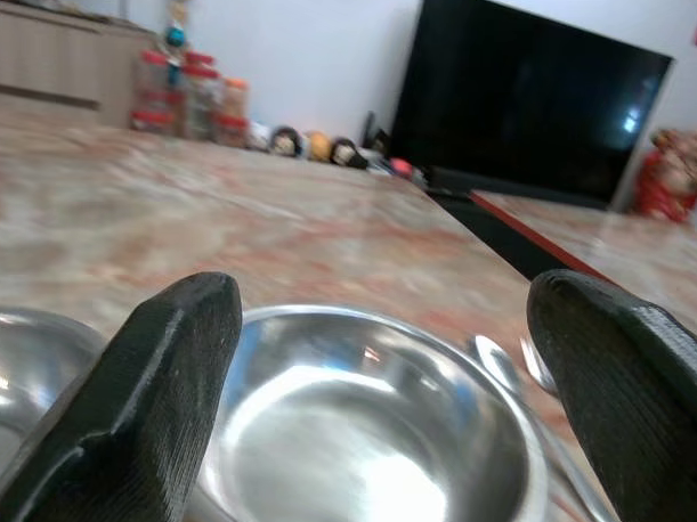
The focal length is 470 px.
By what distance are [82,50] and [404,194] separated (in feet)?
2.601

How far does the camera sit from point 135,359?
0.062 metres

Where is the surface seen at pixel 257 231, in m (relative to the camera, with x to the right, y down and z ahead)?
(-0.096, -0.030, 0.489)

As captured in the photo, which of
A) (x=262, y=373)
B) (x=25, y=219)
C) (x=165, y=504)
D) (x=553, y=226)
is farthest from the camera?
(x=553, y=226)

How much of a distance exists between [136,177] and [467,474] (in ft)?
1.725

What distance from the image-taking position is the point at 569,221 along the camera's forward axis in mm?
890

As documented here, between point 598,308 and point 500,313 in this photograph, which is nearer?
point 598,308

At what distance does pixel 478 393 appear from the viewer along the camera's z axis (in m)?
0.239

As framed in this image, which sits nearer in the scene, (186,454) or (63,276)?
(186,454)

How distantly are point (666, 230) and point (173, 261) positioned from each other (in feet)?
3.365

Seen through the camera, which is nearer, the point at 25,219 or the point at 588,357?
the point at 588,357

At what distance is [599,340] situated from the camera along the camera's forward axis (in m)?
0.076

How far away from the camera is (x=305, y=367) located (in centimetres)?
25.2

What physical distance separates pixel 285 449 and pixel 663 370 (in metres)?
0.186

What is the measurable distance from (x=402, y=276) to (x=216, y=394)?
37.7 centimetres

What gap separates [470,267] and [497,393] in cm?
30.7

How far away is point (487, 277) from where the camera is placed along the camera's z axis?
50.6cm

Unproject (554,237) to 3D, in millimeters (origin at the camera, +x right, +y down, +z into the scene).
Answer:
(337, -37, 753)

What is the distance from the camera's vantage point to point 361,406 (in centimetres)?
25.1

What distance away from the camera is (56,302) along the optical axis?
0.300m

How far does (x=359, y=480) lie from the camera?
21.1cm

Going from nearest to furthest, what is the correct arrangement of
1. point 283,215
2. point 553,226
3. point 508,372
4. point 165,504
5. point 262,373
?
1. point 165,504
2. point 262,373
3. point 508,372
4. point 283,215
5. point 553,226

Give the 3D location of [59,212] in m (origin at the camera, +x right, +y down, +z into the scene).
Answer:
(-0.270, -0.045, 0.432)
